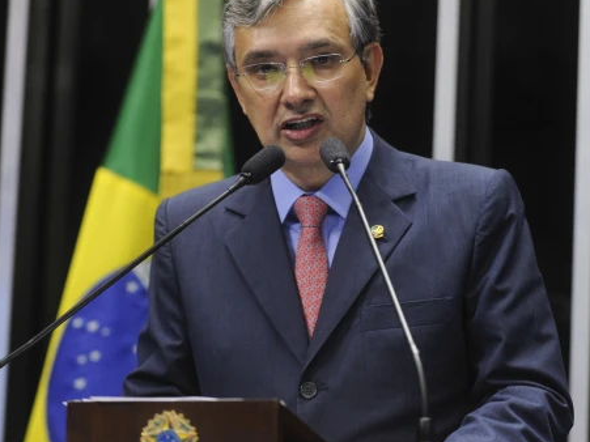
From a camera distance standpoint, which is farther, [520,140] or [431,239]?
[520,140]

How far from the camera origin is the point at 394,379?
447 cm

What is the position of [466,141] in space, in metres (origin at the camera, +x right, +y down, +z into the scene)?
(0.48, -0.22, 8.35)

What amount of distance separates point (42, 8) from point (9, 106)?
1.03 ft

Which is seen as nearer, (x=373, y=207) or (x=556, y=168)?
(x=373, y=207)

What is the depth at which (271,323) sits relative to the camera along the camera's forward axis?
4573 mm

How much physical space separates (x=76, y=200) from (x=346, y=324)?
4314mm

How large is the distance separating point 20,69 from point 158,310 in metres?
4.07

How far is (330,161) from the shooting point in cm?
409

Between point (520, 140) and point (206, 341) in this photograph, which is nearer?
point (206, 341)

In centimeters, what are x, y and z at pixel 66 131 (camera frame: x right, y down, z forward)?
(-67, -26, 880)

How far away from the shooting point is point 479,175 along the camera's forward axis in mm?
4764

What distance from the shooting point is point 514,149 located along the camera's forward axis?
828 centimetres

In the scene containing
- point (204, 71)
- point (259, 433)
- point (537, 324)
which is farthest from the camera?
point (204, 71)

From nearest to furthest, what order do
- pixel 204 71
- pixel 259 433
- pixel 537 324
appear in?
pixel 259 433, pixel 537 324, pixel 204 71

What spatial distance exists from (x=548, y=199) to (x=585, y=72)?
370 millimetres

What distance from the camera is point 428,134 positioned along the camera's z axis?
27.7ft

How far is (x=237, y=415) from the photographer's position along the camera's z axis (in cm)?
331

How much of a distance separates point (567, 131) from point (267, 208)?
352 cm

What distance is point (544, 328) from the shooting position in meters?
4.49

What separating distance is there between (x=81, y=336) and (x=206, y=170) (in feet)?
1.92

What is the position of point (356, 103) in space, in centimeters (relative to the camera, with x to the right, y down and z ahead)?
(10, -19, 484)

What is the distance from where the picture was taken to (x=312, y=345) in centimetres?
446
